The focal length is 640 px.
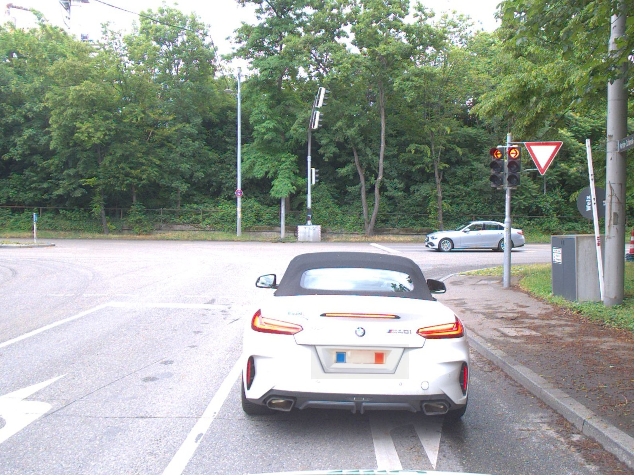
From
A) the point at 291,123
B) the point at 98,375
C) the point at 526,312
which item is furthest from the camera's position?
the point at 291,123

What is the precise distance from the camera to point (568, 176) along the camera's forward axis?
4116 cm

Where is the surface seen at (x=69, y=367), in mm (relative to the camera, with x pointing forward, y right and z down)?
(6919, -2629, 1315)

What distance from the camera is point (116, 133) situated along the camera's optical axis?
121 feet

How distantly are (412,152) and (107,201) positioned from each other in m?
19.7

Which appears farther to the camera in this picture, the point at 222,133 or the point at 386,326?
the point at 222,133

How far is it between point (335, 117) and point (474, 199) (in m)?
10.3

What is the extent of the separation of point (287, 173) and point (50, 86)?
15.5 meters

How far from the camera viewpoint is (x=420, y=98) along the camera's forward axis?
3980 cm

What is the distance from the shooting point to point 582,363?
6960 mm

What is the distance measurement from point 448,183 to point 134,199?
20160 millimetres

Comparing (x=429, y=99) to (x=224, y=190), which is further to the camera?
(x=224, y=190)

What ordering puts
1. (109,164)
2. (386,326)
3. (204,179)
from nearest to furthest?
(386,326) → (109,164) → (204,179)

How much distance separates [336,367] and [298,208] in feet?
127

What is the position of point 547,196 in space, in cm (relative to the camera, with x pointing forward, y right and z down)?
(4109, 1500, -252)

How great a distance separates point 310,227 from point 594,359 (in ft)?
106

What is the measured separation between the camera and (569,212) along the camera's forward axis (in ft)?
136

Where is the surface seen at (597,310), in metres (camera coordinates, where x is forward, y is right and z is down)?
(10.45, 4.65, 1.16)

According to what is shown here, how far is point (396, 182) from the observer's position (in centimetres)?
4016

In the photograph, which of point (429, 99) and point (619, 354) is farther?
point (429, 99)

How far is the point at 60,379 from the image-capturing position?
642 centimetres

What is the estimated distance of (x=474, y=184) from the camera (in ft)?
135

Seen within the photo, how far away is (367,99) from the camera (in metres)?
41.0
